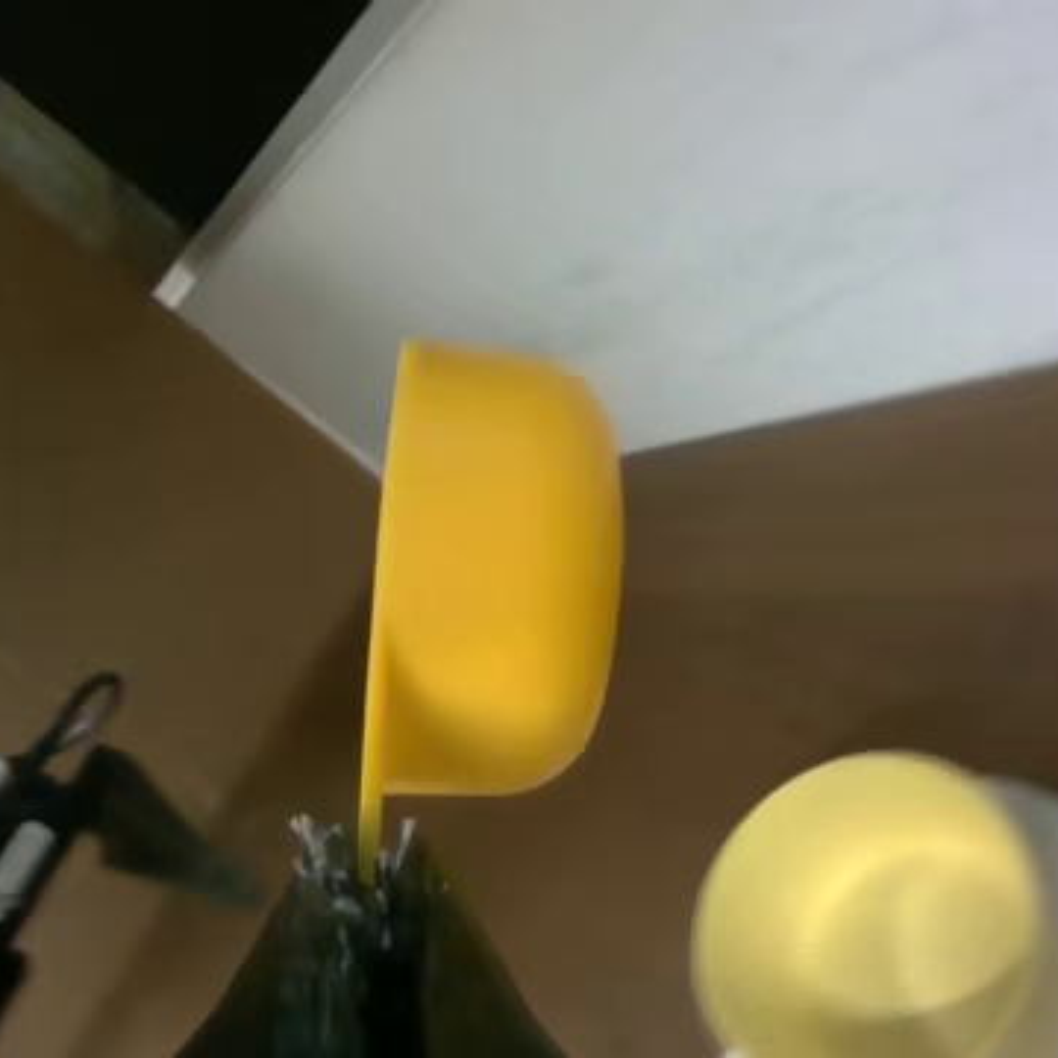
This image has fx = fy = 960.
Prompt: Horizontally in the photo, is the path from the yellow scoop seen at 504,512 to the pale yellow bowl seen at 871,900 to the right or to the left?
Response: right

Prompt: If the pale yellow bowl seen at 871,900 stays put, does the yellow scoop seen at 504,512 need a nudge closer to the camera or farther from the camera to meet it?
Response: farther

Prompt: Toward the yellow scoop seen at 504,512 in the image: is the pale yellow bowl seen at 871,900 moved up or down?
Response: up

